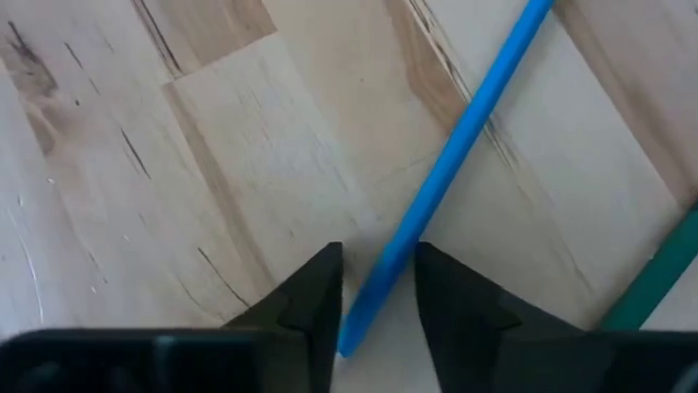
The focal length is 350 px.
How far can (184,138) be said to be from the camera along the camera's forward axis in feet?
0.35

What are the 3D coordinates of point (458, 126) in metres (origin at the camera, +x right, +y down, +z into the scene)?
(0.031, -0.021, 0.103)

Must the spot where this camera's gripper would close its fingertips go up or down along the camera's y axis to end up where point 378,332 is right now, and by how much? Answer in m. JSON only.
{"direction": "down", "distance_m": 0.018}

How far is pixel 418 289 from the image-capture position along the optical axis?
9.8 cm

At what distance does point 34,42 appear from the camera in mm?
110

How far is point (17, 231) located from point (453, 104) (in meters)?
0.14

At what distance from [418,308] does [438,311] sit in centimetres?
1.5

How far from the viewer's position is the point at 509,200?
0.10 m

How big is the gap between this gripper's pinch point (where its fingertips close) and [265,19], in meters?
0.08

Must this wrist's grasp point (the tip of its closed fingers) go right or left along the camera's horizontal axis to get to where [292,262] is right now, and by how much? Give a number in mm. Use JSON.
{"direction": "left", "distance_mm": 27}

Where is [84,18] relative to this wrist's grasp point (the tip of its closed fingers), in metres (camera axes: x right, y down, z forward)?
(-0.095, -0.077, 0.001)

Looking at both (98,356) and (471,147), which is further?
(471,147)

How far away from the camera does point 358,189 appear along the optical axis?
0.10m

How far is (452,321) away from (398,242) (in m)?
0.03

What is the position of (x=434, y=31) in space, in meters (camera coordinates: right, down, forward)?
(0.026, -0.052, 0.109)

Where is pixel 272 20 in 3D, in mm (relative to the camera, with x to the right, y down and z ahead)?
(-25, -56, 110)

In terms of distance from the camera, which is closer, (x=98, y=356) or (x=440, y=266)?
(x=98, y=356)

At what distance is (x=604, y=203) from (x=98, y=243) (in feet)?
0.49

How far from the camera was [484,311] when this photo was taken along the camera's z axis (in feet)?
0.21

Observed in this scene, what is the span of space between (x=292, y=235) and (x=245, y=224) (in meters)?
0.01

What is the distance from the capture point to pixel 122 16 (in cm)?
11.1

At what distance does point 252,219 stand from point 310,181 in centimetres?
2.0

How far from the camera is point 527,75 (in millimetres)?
107

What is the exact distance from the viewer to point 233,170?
0.344 feet

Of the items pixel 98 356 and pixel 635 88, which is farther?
pixel 635 88
